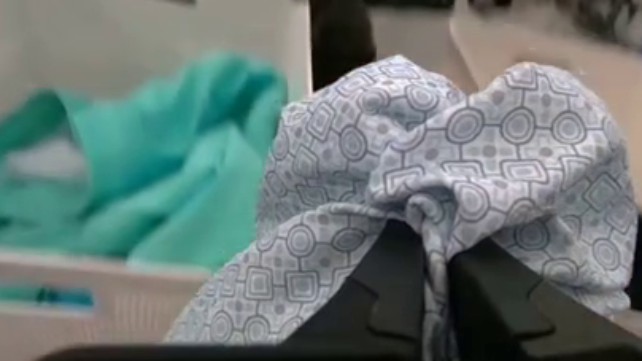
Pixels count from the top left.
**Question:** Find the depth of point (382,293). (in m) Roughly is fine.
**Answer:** 0.07 metres or so.

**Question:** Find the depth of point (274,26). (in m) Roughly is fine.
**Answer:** 0.55 metres or so.

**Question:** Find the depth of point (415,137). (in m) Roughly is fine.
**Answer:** 0.10 metres or so.

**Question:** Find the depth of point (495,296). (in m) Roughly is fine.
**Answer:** 0.07 metres or so.

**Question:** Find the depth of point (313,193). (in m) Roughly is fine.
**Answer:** 0.11 metres or so.

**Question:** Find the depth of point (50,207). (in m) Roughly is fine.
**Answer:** 0.43 metres or so.

